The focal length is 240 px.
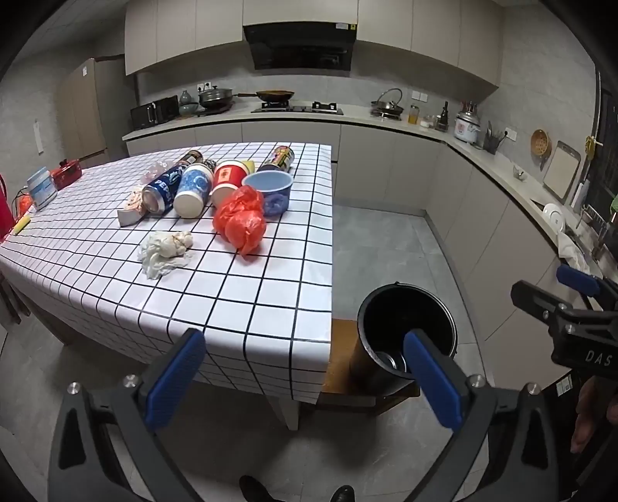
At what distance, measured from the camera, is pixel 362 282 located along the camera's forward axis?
142.5cm

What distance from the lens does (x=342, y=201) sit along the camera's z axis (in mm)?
1998

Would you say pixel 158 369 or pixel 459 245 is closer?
pixel 158 369

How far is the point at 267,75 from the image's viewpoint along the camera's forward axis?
1673 millimetres

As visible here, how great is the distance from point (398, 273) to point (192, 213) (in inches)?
55.20

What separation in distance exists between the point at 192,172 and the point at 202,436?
1029 millimetres

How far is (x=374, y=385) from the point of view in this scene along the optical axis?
494 millimetres

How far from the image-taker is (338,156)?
171.3 cm

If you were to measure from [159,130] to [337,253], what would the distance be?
1881mm

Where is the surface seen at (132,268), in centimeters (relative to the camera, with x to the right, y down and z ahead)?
(-24.7, 0.7, 28.1)

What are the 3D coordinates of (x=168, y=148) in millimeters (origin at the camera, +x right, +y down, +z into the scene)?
(-1213, -1047, 1716)

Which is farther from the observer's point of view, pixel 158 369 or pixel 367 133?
pixel 367 133

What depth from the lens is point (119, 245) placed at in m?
0.318

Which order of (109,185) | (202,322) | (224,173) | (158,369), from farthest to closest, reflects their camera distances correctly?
(109,185) > (224,173) > (202,322) > (158,369)

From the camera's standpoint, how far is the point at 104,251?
0.307 meters

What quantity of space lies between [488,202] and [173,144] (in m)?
2.424

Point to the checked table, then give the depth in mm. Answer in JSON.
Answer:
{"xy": [270, 270], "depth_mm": 289}

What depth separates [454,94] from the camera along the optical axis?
58.81 inches
